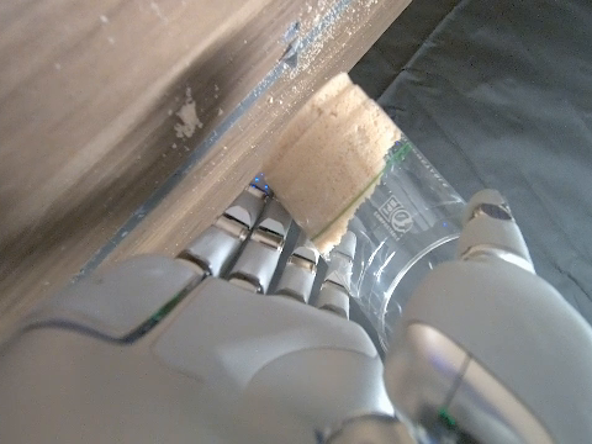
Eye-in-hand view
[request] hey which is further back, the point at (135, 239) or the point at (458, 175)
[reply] the point at (458, 175)
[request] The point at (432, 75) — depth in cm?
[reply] 55.5 centimetres
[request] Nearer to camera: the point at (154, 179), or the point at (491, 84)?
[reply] the point at (154, 179)
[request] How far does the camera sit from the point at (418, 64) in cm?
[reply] 55.3 centimetres
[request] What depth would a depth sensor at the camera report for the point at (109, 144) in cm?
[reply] 11.9 centimetres
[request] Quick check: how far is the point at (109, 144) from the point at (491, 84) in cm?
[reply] 72.9 centimetres
